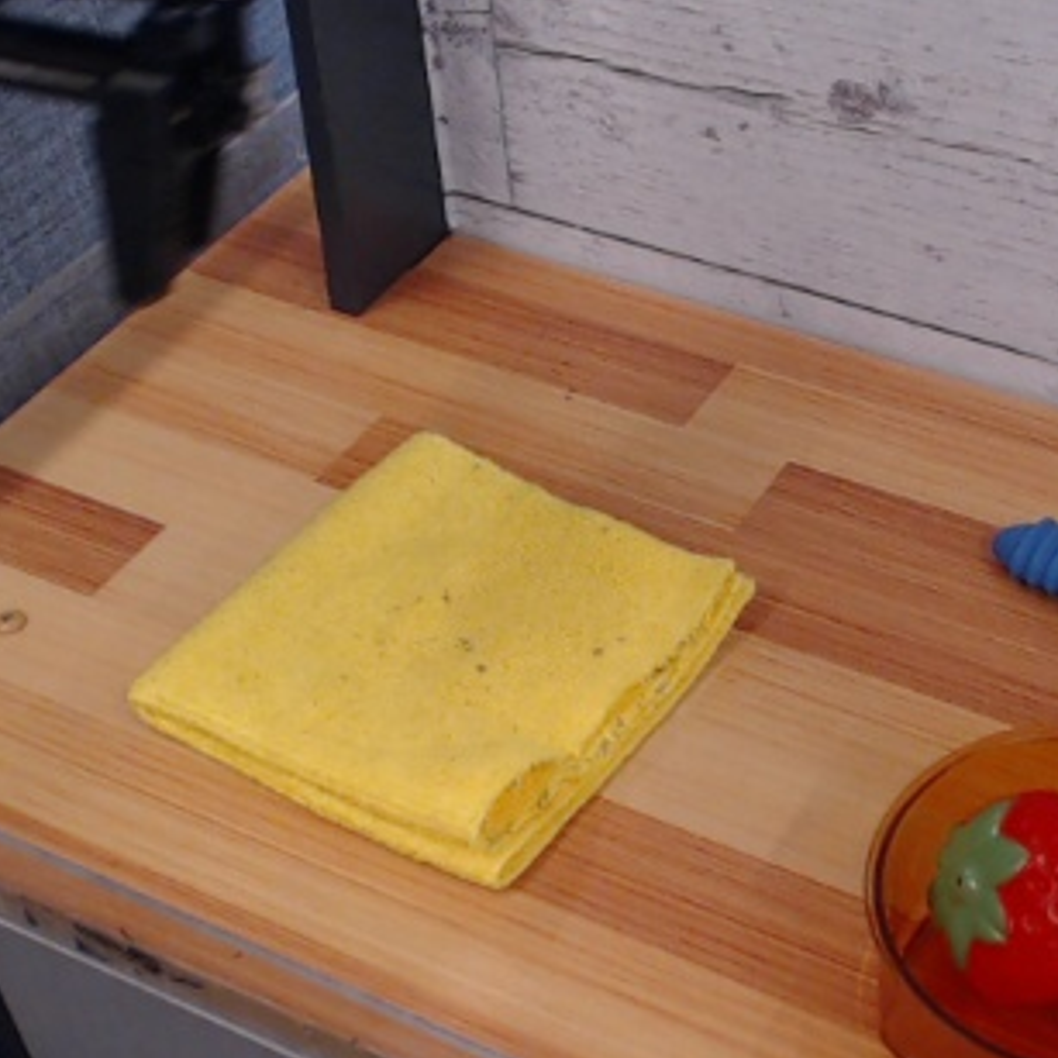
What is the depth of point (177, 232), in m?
0.396
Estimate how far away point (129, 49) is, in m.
0.385
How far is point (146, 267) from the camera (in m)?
0.401
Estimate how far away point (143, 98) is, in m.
0.374
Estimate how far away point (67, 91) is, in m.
0.387
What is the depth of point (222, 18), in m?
0.373
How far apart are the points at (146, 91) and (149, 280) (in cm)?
4.2
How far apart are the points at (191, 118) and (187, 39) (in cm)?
1.5
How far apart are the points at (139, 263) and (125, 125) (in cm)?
3.0
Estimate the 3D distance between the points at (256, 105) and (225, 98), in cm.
0.7
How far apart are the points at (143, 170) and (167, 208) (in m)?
0.009
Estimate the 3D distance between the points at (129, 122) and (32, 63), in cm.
2.4
